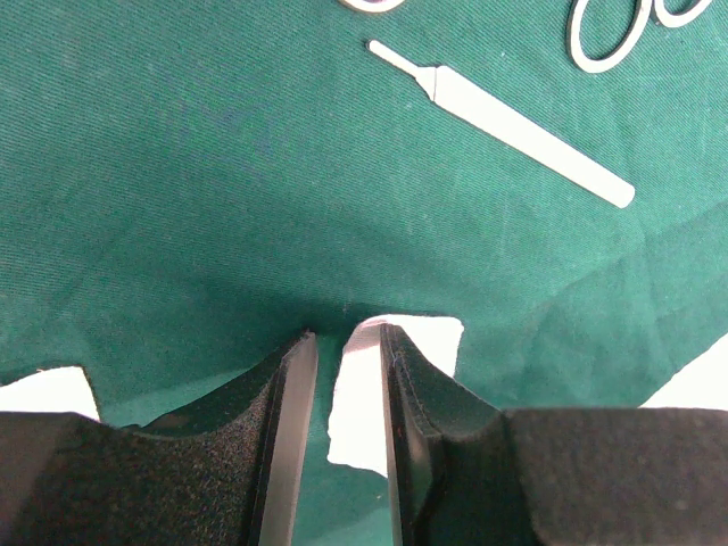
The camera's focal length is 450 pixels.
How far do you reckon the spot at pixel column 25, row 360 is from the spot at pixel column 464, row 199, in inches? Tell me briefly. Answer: About 5.1 inches, straight-line.
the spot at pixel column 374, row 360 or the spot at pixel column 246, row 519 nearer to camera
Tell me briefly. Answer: Closer: the spot at pixel column 246, row 519
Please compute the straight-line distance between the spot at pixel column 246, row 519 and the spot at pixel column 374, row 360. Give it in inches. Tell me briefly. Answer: It comes to 3.8 inches.
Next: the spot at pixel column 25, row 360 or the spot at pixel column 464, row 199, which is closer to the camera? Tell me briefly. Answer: the spot at pixel column 25, row 360
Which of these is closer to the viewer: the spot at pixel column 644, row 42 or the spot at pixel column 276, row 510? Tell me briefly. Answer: I'd say the spot at pixel column 276, row 510.
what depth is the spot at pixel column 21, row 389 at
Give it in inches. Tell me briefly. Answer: 4.4 inches, roughly.
